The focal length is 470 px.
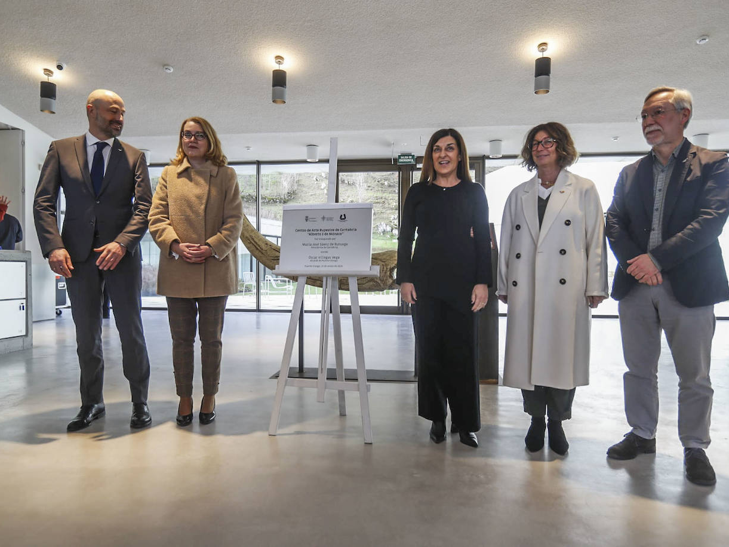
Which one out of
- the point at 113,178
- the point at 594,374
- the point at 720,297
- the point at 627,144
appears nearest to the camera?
the point at 720,297

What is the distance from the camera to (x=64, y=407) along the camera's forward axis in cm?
280

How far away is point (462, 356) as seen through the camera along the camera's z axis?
2.13 meters

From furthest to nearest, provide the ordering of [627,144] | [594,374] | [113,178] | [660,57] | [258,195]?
[258,195] > [627,144] > [660,57] > [594,374] > [113,178]

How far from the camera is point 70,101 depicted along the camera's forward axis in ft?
19.6

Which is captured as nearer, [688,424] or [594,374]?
[688,424]

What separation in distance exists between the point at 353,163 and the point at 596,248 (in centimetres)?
733

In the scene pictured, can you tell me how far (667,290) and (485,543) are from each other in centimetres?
128

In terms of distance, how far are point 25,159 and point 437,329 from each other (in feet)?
23.7

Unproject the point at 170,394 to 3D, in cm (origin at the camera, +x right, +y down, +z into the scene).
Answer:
(-129, 80, 310)

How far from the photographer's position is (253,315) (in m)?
8.70

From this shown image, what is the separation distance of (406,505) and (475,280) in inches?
39.2

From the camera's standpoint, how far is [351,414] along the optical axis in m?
2.73

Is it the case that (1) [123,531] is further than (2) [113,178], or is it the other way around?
(2) [113,178]

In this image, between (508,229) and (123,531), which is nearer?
(123,531)

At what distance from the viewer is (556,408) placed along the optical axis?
2080 millimetres

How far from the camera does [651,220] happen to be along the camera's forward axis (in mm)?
2028

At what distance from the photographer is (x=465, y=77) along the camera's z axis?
5.24 meters

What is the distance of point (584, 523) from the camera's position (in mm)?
1522

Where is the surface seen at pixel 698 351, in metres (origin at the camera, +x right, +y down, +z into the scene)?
(1.34, 0.31, 1.86)

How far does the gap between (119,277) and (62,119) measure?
5.61 metres

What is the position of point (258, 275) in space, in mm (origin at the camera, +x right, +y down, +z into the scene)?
(-2133, 43, 9353)

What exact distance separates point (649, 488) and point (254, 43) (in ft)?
15.8
